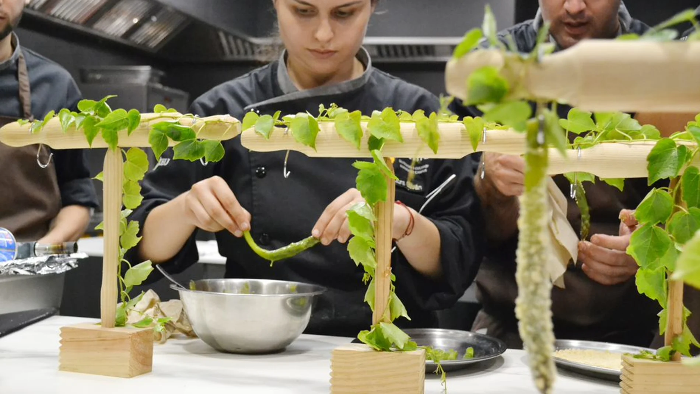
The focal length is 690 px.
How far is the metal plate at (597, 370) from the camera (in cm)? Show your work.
Endpoints: (555, 340), (655, 351)
True size ≈ 19.3 cm
Size in pixels = √((655 - 555)² + (351 - 340)²) = 101 px
Distance = focal length · true size / size in pixels = 690 · 19.3 / 101 = 131.9 cm
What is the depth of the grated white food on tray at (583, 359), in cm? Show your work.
Endpoints: (553, 352), (621, 364)
True size ≈ 13.3 cm
Size in pixels = √((621 - 553)² + (364 - 352)²) = 69 px
Distance = focal length · true size / size in pixels = 690 · 13.3 / 69 = 133.0 cm
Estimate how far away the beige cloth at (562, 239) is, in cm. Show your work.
Endpoints: (558, 186), (558, 287)
True size ≈ 21.7 cm
Size in pixels = 287 - 186 = 101 px
Distance = focal length · true size / size in pixels = 690 · 21.7 / 101 = 148.2 cm
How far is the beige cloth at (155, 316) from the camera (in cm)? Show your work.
Endpoints: (127, 321), (188, 321)
True size ≈ 13.1 cm
Size in pixels = 188 - 127 = 61 px
Distance = focal length · true size / size in pixels = 690 · 13.1 / 61 = 148.2 cm
